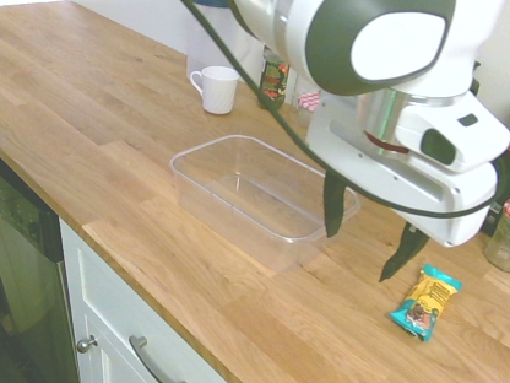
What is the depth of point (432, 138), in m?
0.384
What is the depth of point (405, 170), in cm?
44.0
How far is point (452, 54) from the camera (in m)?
0.358
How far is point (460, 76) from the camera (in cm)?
37.4
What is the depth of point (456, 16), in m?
0.321
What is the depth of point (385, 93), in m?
0.394
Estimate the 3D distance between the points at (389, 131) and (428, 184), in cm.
6.2
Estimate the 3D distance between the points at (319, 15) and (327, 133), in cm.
20.7
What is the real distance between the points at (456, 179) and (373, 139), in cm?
8.4
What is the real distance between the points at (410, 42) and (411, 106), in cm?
7.9
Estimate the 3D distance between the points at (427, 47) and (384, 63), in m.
0.032
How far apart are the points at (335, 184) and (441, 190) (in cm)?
13.4
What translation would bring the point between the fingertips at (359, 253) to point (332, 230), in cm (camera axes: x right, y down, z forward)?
-2.7, -2.7, 1.6
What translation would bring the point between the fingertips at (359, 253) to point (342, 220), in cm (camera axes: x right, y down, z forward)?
-1.6, -3.9, 1.6
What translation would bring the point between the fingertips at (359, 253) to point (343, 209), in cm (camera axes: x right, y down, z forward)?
-1.8, -5.1, 0.3
